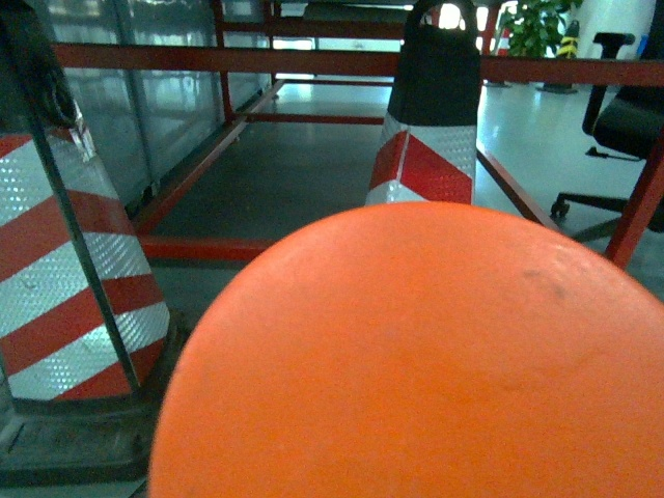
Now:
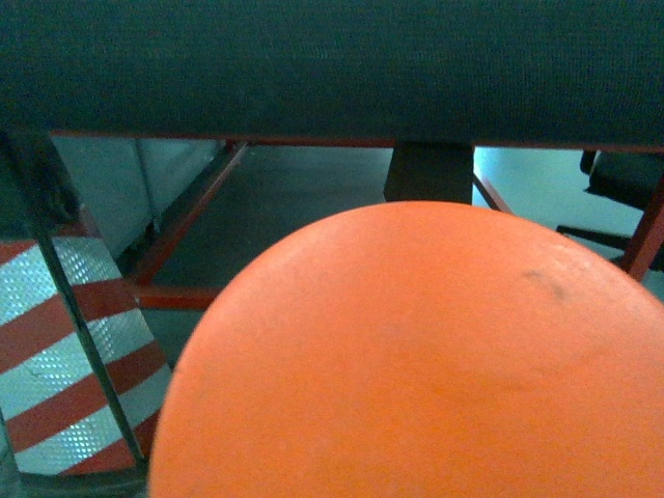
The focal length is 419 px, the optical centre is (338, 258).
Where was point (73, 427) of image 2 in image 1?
[68, 348]
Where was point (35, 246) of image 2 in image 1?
[30, 141]
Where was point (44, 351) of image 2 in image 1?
[38, 260]
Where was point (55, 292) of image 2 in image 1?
[50, 194]
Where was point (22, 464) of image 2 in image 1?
[15, 388]
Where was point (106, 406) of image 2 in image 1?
[102, 325]
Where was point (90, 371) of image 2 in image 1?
[86, 286]
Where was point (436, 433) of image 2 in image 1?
moved
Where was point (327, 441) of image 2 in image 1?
moved
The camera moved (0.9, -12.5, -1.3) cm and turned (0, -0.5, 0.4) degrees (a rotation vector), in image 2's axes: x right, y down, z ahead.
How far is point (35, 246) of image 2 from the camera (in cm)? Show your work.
Same point in image 1: (30, 141)
Lens distortion: small
Without the rotation = (30, 141) rotated by (0, 0.5, -0.4) degrees = (35, 144)
Shift in y = 144 - 246 = -102 px
Pixels from centre = 144 - 258 = -114 px
Depth = (focal length * move down - pixels from centre * move ahead) / shift = (419 * (-12.5) - (-114) * (-1.3)) / (-102) = (-5237.5 - 148.2) / (-102) = -5385.7 / (-102) = 52.8 cm
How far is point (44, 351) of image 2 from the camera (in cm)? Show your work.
Same point in image 1: (38, 260)
Lens distortion: small
Without the rotation = (38, 260) rotated by (0, 0.5, -0.4) degrees = (44, 262)
Shift in y = 262 - 351 = -89 px
Pixels from centre = 262 - 258 = 4 px
Depth = (focal length * move down - pixels from centre * move ahead) / shift = (419 * (-12.5) - 4 * (-1.3)) / (-89) = (-5237.5 - (-5.2)) / (-89) = -5232.3 / (-89) = 58.8 cm
